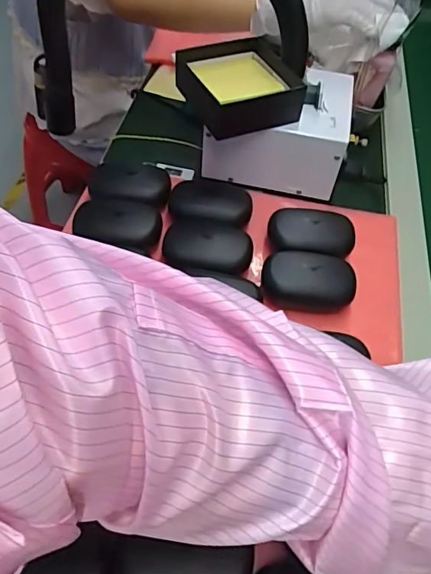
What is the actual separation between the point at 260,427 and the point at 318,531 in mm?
75

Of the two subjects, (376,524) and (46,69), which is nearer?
(376,524)

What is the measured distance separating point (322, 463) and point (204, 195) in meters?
0.350

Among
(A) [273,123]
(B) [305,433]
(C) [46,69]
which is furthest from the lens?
(C) [46,69]

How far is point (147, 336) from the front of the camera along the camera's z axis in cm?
17.7

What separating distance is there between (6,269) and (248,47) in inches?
18.94

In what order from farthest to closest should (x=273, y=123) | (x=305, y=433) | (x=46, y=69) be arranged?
(x=46, y=69) → (x=273, y=123) → (x=305, y=433)

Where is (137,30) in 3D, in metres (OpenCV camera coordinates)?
(-0.141, -0.464, 0.840)

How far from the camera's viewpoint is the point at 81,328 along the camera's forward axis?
0.151 m

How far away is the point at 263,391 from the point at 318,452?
3.8 centimetres

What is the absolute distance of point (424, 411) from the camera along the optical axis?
0.232 meters

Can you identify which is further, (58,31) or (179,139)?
(179,139)

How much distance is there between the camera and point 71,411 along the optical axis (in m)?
0.142

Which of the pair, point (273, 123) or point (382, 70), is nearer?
point (273, 123)

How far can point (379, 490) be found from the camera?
0.696ft

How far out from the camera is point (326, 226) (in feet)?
1.554

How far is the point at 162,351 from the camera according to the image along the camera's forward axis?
18.0 cm

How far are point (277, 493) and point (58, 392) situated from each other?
0.111 metres

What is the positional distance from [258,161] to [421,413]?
36.0 centimetres

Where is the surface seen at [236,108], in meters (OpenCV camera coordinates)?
(0.020, -0.173, 0.453)

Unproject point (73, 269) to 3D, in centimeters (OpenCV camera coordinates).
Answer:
(-4.7, -0.6, 15.5)

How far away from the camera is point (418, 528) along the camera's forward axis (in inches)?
8.96

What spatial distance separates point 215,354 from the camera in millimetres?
199
